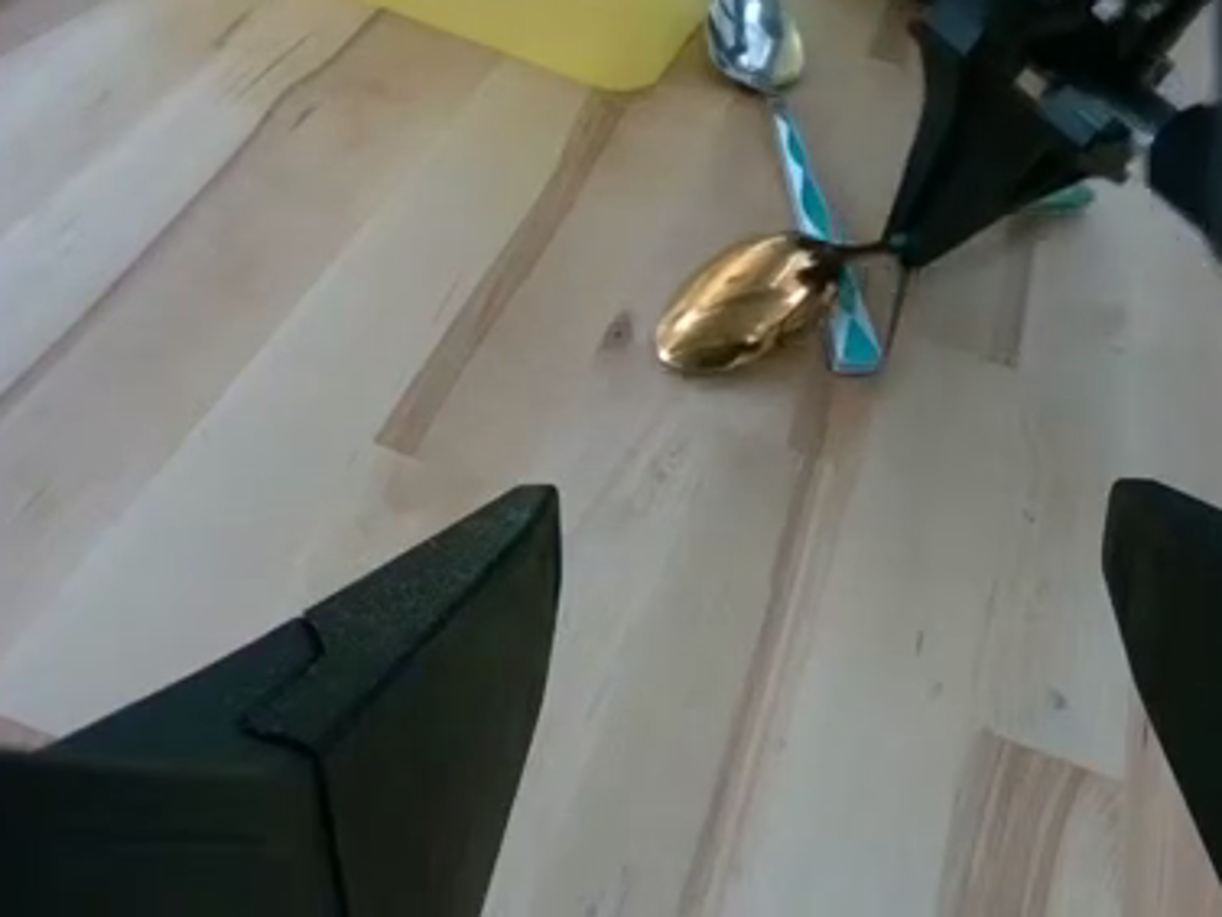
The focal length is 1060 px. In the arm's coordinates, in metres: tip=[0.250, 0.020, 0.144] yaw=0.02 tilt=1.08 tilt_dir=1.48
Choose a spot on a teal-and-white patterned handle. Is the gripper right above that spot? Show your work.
Teal-and-white patterned handle: at (853, 333)
Where the gripper would land: (652, 908)
Offset right in the image ≈ 0.054 m
Offset up in the image ≈ 0.169 m
Image right, in the arm's axes = (cos(yaw), sin(yaw)) = (cos(0.02), sin(0.02)) = (1.000, 0.020)
Image up, in the arm's axes = (-sin(yaw), cos(yaw)) = (-0.020, 1.000)
Move = offset right × image right + offset up × image up = 0.054 × (1.000, 0.020) + 0.169 × (-0.020, 1.000) = (0.051, 0.170) m
New position = tip + move = (0.250, 0.020) + (0.051, 0.170) = (0.301, 0.190) m
Length of the move = √(0.051² + 0.170²) = 0.177 m
Lined up (within 0.02 m)? 0.177 ≥ 0.02, so no
